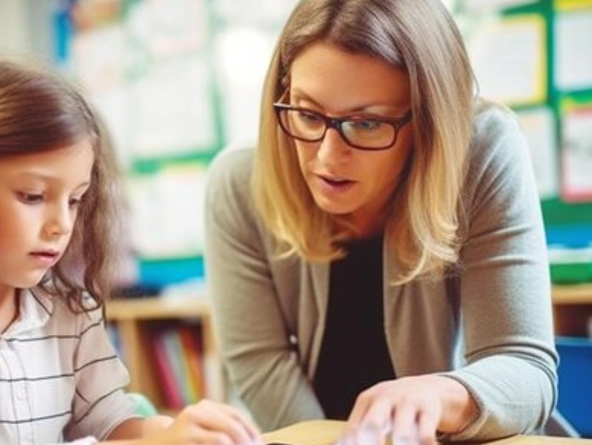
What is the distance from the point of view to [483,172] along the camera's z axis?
796 mm

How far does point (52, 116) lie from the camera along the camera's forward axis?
49cm

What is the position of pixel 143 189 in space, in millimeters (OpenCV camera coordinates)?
(-233, -50, 1272)

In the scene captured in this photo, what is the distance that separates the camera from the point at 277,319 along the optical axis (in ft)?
2.99

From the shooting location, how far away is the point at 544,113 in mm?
1857

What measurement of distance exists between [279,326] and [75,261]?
393 mm

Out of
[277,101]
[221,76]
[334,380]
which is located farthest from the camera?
[221,76]

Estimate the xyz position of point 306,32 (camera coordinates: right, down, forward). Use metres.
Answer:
(0.01, -0.16, 0.69)

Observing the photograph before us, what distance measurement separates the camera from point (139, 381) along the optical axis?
2.47 ft

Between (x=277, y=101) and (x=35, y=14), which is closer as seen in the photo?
(x=277, y=101)

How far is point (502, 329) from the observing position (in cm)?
77

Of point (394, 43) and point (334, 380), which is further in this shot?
point (334, 380)

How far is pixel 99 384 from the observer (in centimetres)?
57

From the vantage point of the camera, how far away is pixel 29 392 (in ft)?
1.72

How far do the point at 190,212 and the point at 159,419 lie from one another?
0.78 metres

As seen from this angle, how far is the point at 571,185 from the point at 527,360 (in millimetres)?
1198

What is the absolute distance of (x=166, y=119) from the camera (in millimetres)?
1581

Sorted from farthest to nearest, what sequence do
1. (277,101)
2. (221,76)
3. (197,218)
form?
(221,76)
(197,218)
(277,101)

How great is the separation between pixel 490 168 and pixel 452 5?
34.1 inches

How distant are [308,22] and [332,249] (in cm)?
21

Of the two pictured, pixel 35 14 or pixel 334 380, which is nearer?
pixel 334 380

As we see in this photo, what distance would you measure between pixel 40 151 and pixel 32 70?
0.06 meters

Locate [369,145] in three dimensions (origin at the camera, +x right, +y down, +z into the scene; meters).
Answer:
(0.06, -0.06, 0.65)
